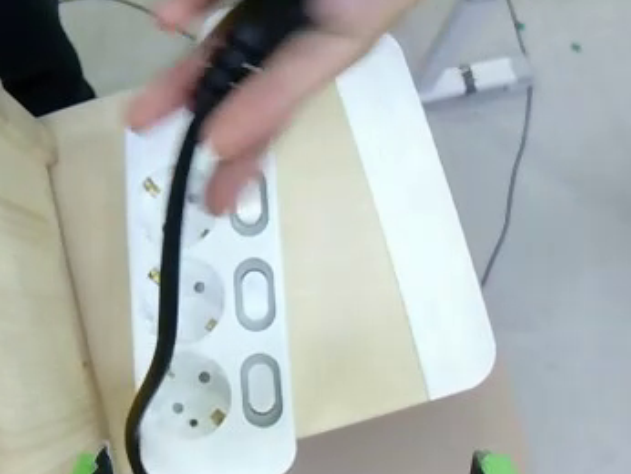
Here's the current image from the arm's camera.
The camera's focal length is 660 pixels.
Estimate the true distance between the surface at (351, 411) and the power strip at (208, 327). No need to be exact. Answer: around 9 cm
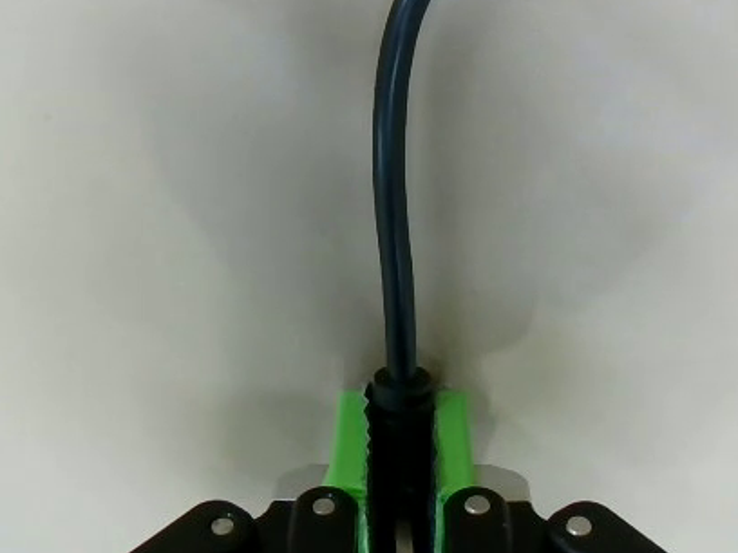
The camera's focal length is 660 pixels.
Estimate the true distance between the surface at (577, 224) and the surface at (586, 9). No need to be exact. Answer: around 5 cm
